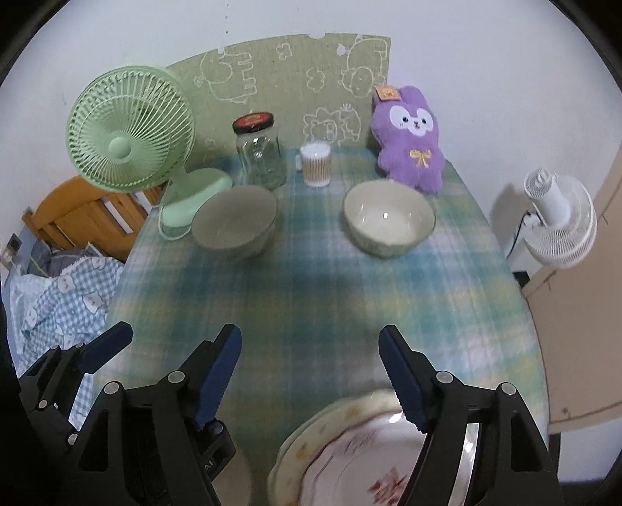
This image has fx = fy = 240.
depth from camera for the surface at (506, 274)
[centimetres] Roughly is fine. 30 centimetres or so.
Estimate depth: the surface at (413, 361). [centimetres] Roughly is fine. Depth: 8 centimetres.
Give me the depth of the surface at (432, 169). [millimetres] Approximately 370 millimetres.
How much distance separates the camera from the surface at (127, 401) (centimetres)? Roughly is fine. It's 6 centimetres away.
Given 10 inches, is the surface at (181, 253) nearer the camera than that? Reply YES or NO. NO
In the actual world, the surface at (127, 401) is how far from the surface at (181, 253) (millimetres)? Estimated: 357 millimetres.
